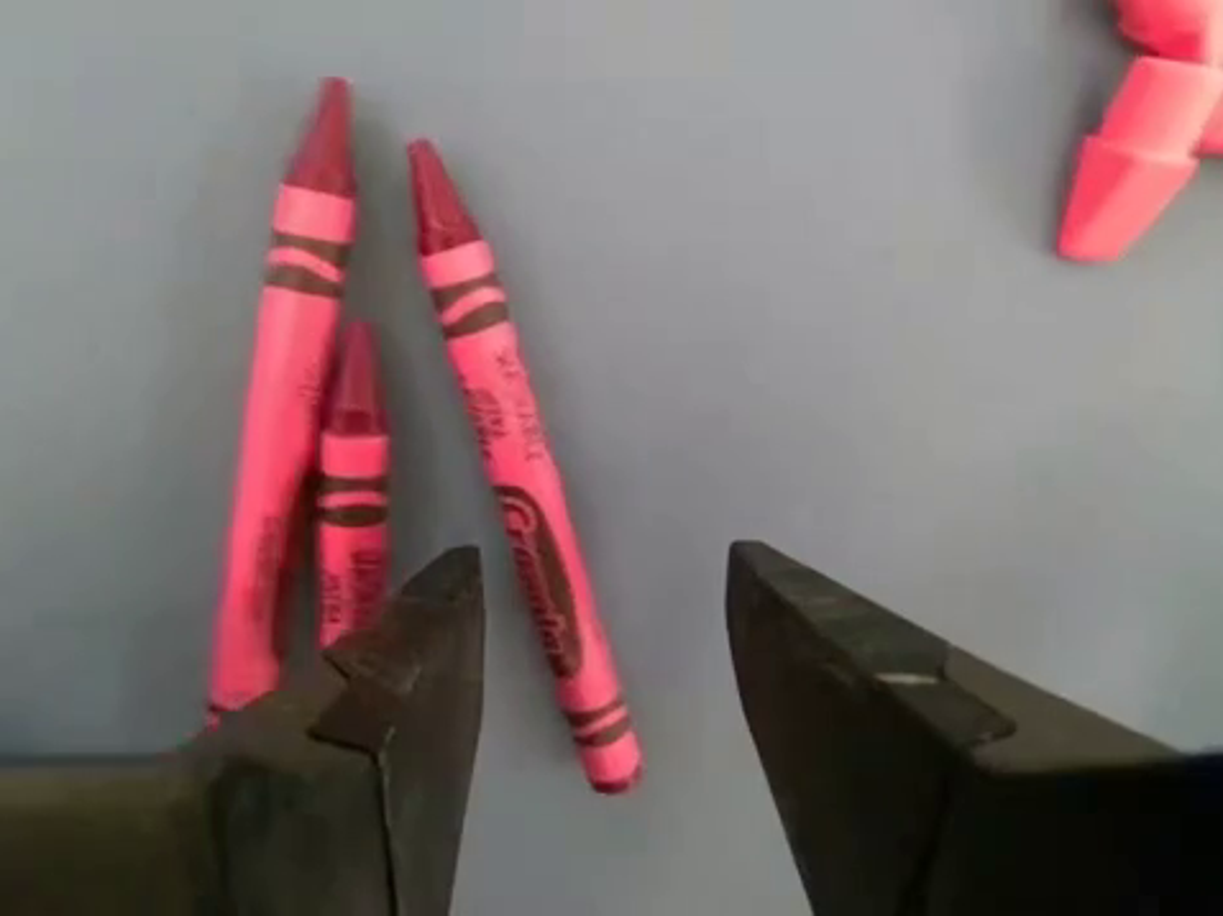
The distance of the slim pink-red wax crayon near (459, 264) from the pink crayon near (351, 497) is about 3 centimetres.
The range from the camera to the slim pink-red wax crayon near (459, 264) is 10 centimetres.
